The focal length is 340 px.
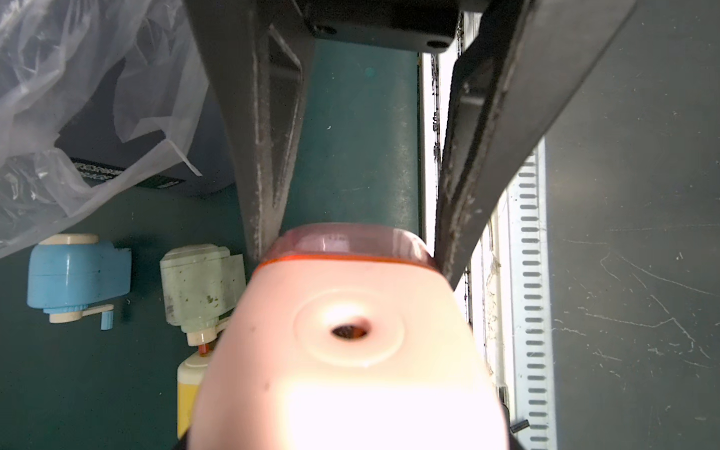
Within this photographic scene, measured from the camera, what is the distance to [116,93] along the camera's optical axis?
15.0 centimetres

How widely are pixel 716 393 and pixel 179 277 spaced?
52.9 cm

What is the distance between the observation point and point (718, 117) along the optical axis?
1.213ft

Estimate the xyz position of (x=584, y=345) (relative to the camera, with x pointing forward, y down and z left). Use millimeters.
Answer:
(368, 115, -230)

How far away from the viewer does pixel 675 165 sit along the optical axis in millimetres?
370

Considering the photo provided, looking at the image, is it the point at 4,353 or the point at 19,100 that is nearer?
the point at 19,100

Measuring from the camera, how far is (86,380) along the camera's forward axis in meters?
0.380

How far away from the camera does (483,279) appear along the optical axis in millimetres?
373

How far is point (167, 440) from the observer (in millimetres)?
377

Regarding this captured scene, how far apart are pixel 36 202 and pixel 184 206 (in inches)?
9.46

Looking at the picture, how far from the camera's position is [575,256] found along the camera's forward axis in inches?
14.56

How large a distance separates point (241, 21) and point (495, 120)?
5.6 cm

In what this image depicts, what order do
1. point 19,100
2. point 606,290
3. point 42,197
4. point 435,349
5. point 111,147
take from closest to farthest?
1. point 435,349
2. point 19,100
3. point 42,197
4. point 111,147
5. point 606,290

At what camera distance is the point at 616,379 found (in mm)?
366

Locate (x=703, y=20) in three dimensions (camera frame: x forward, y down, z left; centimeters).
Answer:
(37.2, -20.8, -37.1)

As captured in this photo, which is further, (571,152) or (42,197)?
(571,152)

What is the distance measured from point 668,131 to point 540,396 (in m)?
0.295

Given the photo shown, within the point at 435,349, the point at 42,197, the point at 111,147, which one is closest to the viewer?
the point at 435,349

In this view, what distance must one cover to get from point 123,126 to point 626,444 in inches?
19.84

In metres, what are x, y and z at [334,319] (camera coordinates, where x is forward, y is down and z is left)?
(0.065, 0.017, 0.005)

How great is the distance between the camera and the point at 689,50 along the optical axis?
371 millimetres

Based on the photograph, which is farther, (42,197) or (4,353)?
(4,353)

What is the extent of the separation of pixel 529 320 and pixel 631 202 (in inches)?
6.27
